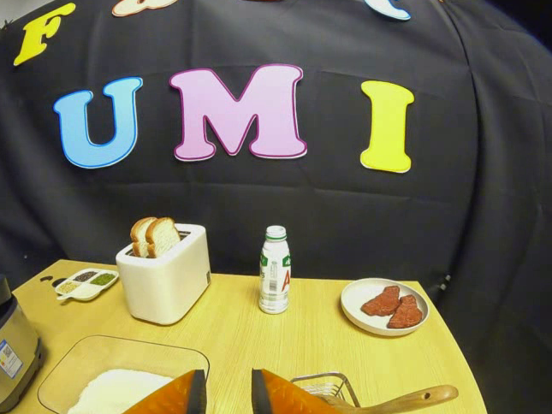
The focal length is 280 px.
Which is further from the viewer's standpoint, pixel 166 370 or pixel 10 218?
pixel 10 218

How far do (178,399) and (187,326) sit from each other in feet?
1.44

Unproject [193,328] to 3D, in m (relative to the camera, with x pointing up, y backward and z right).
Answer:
(-0.270, -0.471, -0.158)

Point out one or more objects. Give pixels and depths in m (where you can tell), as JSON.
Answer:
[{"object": "small bottle", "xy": [273, 270], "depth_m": 0.515}, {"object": "wire chopstick holder", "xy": [320, 388]}, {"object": "wooden spoon", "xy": [406, 403], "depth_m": 0.155}, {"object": "clear glass tray", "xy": [106, 363]}, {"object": "small divided dish", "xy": [87, 283], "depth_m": 0.554}, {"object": "white toaster", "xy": [165, 283], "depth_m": 0.448}]

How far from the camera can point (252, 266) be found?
2.639ft

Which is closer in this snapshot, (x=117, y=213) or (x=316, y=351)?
(x=316, y=351)

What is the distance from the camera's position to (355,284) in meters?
0.61

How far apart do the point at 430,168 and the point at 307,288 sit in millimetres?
568

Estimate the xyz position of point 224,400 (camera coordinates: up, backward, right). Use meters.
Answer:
(-0.313, -0.294, -0.061)

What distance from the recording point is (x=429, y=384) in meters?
0.31

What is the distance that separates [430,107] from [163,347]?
97.3 cm

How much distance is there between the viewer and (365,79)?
705 mm

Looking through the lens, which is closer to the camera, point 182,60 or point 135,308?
point 135,308

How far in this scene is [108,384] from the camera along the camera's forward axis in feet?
0.83

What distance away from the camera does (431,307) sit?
537 millimetres

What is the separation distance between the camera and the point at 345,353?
410mm

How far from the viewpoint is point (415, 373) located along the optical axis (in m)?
0.34

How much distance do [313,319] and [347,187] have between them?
425 millimetres
